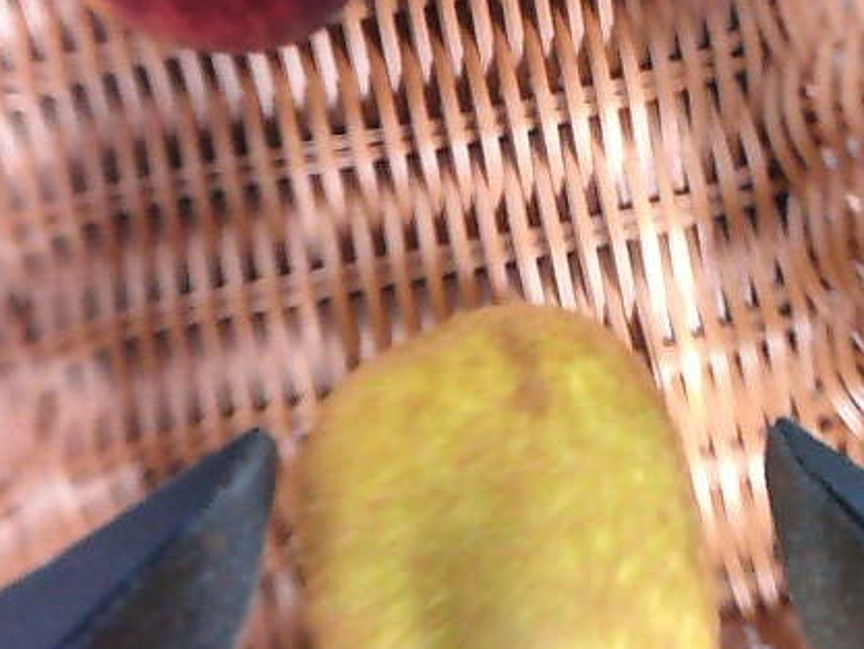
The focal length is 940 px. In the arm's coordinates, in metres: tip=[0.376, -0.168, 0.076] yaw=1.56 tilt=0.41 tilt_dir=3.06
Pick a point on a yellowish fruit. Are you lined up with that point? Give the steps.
Yellowish fruit: at (502, 527)
Going straight down, the gripper lands at: (530, 451)
Error right in the picture ≈ -0.004 m
Error up in the picture ≈ -0.008 m
Picture right, in the arm's axes = (cos(yaw), sin(yaw)) = (cos(1.56), sin(1.56)) = (0.011, 1.000)
Picture up, in the arm's axes = (-sin(yaw), cos(yaw)) = (-1.000, 0.011)
Move = error right * picture right + error up * picture up = -0.004 * (0.011, 1.000) + (-0.008) * (-1.000, 0.011) = (0.008, -0.004) m
Target = tip + move = (0.376, -0.168) + (0.008, -0.004) = (0.384, -0.172) m
Length of the move = sqrt(0.008^2 + (-0.004)^2) = 0.009 m
Lined up (within 0.02 m)? 0.009 < 0.02, so yes
